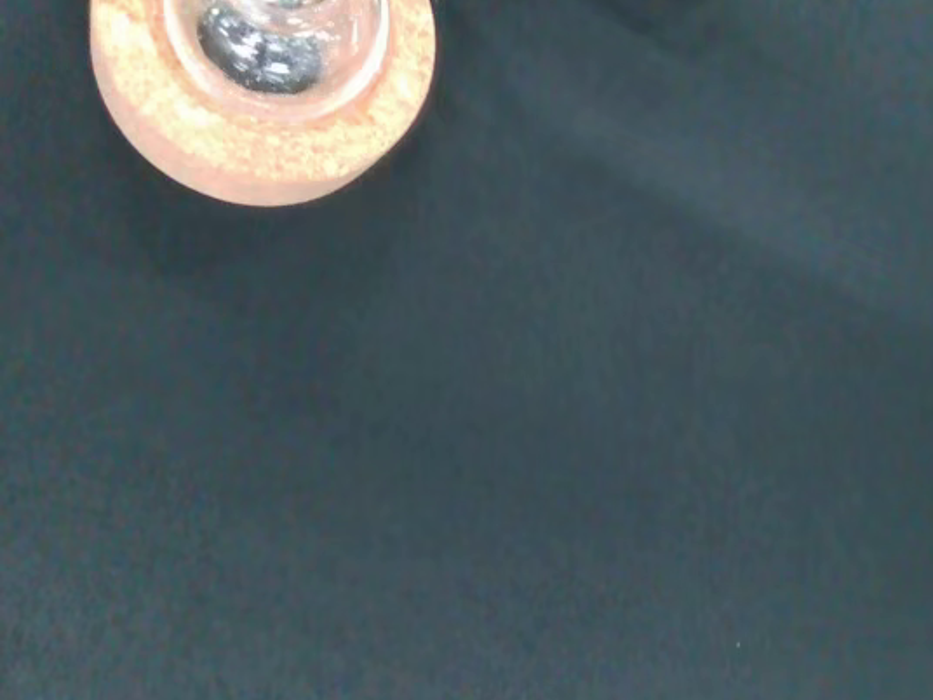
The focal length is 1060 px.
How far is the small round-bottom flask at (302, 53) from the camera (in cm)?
24.2
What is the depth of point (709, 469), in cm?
32.4
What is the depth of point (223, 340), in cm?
26.9
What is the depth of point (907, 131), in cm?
36.7
